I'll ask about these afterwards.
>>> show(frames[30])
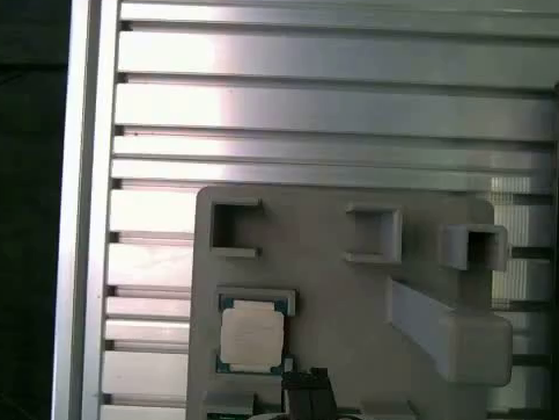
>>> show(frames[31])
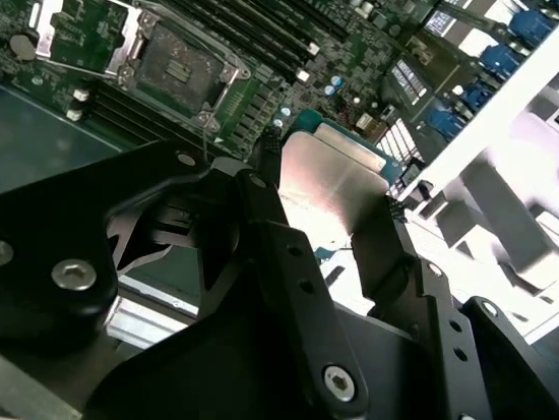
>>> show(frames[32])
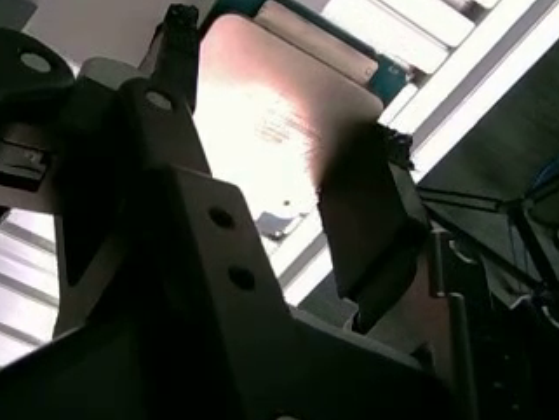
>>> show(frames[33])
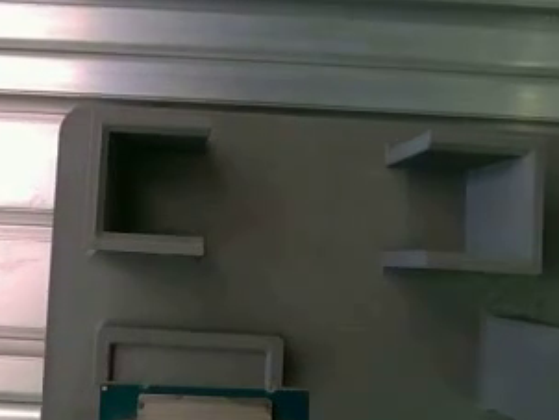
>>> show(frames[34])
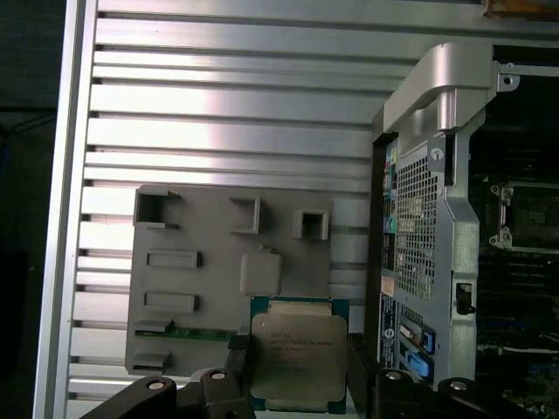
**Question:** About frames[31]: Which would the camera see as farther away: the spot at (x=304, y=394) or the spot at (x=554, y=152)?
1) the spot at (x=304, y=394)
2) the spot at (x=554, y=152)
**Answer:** 2

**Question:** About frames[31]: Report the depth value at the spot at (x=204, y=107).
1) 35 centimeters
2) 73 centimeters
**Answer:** 1

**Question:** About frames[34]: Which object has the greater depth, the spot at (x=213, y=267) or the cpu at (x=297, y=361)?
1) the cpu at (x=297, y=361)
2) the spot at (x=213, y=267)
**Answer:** 2

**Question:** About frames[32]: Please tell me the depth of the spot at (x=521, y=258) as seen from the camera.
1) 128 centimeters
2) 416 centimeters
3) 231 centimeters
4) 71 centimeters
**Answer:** 1

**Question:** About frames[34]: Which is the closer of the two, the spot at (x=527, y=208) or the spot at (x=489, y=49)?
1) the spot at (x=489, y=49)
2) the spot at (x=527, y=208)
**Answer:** 1

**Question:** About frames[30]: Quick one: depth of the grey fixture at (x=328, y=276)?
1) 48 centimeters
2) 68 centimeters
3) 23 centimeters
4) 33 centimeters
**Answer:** 4

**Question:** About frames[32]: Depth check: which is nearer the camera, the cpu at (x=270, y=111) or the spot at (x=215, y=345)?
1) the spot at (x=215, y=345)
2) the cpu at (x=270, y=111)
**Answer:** 1

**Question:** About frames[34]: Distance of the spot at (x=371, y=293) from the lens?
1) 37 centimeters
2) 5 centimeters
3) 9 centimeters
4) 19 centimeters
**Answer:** 1

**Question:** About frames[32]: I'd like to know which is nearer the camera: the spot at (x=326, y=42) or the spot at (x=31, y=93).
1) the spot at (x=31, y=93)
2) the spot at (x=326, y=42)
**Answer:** 1

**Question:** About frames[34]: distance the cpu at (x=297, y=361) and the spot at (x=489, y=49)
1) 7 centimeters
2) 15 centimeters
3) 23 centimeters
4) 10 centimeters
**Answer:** 3

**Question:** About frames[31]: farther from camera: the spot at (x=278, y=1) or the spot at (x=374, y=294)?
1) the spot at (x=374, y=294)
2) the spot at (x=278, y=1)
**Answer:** 2

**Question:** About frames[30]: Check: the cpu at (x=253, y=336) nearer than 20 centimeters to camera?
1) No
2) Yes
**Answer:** 1

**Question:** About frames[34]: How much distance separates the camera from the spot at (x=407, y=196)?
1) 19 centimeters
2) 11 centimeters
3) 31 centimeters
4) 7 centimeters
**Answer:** 3

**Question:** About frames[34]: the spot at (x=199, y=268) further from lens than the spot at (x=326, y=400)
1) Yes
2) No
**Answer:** 1

